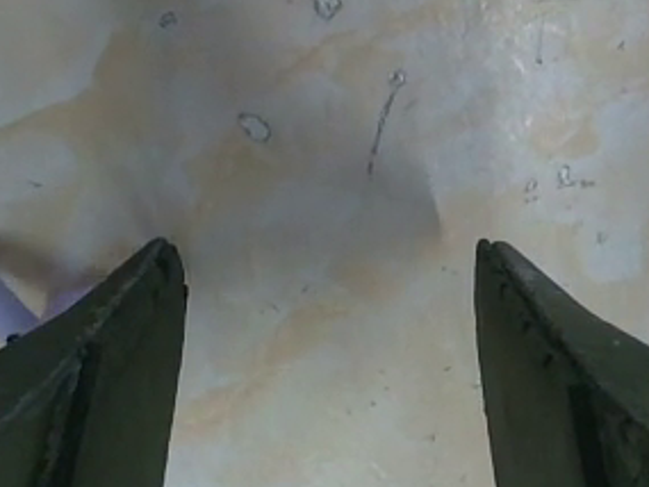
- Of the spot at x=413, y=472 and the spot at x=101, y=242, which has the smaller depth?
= spot at x=101, y=242
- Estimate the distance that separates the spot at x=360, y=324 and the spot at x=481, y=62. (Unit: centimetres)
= 5.3
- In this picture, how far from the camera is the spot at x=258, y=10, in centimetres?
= 13.8
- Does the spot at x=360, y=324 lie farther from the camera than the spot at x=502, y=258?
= Yes.
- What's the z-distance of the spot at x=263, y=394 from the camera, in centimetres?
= 17.0
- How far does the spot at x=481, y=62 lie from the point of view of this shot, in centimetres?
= 14.9
